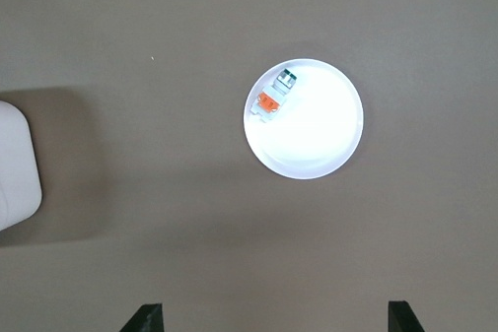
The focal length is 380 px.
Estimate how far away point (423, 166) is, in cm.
60.6
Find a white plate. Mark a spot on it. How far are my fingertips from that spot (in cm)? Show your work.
Where the fingertips would meet: at (275, 309), depth ≈ 16.4 cm
White plate: at (313, 134), depth ≈ 60.0 cm
Forward = object depth − fingertip depth = 60.0 − 16.4 = 43.6 cm
Right of the fingertips ≈ 3.0 cm
Down from the fingertips ≈ -11.7 cm
Total distance = √(forward² + right² + down²) = √(43.6² + 3.0² + (-11.7)²) = 45.2 cm
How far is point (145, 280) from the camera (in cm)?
65.4
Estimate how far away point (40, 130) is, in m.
0.62
